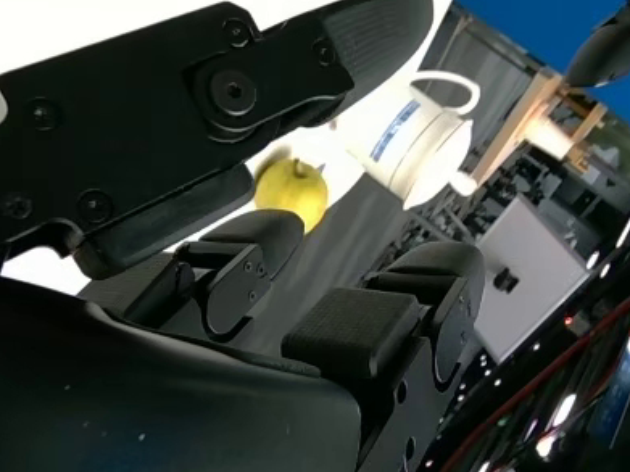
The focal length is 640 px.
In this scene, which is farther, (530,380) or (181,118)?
(530,380)

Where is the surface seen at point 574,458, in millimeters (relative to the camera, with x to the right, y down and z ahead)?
(1569, 1347, 3752)

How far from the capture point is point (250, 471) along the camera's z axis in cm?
7.5

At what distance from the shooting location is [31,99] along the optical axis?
74mm

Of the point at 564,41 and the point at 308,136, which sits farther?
the point at 564,41

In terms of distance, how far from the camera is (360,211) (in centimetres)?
327.1

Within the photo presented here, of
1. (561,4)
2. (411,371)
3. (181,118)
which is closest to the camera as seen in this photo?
(181,118)

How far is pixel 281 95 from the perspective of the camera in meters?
0.091

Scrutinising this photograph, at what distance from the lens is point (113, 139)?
7.9cm

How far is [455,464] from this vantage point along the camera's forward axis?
465.2 cm

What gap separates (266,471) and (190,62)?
0.053m

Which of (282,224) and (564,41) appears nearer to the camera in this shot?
(282,224)

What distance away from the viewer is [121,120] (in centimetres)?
8.0

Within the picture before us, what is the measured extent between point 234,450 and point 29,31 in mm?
207

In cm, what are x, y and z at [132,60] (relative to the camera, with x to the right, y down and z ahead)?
(-2.3, -2.2, 8.1)

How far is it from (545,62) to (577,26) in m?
0.088

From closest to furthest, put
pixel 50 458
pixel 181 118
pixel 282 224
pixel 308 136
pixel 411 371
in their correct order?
pixel 50 458 → pixel 181 118 → pixel 411 371 → pixel 282 224 → pixel 308 136

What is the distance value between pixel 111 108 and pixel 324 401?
0.150 ft

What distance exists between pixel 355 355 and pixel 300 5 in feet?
1.020

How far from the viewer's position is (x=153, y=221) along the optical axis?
8.4 centimetres

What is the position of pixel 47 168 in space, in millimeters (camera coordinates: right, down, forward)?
(-30, -8, 75)

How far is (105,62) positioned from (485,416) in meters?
5.164

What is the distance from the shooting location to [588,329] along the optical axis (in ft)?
15.199
